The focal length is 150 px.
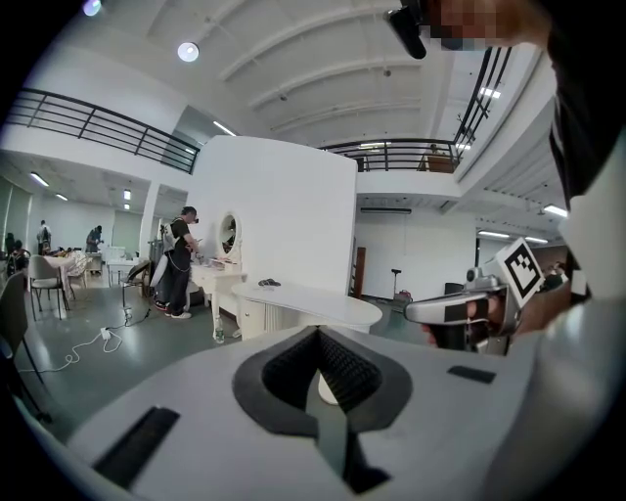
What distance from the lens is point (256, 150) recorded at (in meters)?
1.937

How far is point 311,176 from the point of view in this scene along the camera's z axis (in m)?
1.506

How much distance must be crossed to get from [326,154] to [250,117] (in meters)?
5.593

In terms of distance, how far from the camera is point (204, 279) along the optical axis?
4.987 ft

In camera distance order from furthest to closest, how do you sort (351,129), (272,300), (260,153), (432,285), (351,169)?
(351,129) → (432,285) → (260,153) → (351,169) → (272,300)

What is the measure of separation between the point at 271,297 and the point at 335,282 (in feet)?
2.023

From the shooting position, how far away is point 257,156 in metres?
1.910

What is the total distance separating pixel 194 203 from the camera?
2767 mm

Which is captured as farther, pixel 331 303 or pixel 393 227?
pixel 393 227

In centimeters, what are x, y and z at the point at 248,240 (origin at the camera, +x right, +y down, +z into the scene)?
(-86.3, -13.0, 185.5)

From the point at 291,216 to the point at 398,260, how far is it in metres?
3.192

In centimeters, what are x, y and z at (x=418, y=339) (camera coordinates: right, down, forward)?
(155.3, 133.4, 174.0)

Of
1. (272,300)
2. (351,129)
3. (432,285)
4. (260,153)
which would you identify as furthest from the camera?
(351,129)

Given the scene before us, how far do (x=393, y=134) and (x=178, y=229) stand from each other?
7260mm

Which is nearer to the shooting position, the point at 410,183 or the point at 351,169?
the point at 351,169

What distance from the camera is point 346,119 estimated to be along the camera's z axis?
4396mm

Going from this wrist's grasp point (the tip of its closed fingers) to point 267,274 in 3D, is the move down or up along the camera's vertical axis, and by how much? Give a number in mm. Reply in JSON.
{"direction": "down", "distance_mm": 237}

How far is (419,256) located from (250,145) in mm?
4376

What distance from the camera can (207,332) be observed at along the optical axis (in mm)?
1490

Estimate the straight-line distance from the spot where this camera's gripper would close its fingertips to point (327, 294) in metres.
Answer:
1.190

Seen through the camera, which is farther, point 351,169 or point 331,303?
point 351,169

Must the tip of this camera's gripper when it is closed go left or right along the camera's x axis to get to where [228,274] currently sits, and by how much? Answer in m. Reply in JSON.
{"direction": "left", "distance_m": 1.036}

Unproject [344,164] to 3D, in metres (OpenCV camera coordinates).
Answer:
(0.309, -0.865, 1.359)

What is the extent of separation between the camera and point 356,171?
1336mm

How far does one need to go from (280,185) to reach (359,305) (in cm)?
155.3

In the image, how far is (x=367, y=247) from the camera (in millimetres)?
3877

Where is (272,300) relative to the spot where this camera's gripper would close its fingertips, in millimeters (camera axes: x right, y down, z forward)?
(-293, 294, 845)
